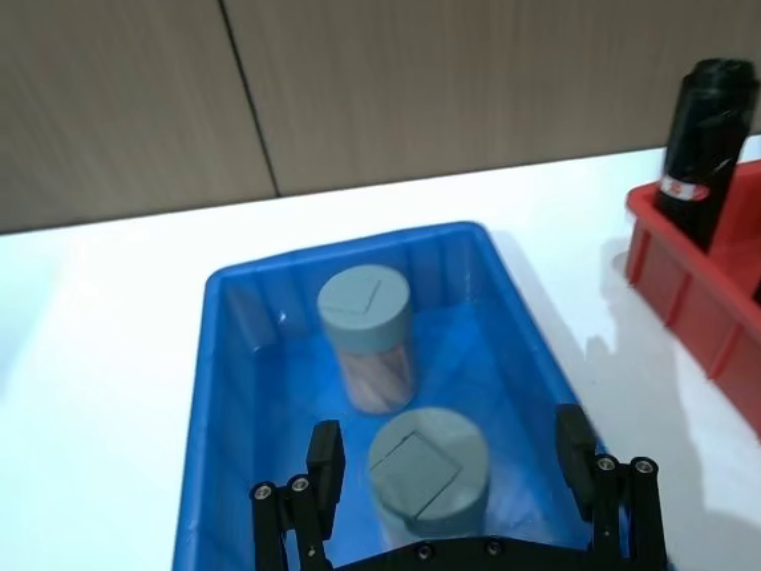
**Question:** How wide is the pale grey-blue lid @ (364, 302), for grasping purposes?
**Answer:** 4.7cm

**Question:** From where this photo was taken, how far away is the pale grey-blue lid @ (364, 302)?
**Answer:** 27.6cm

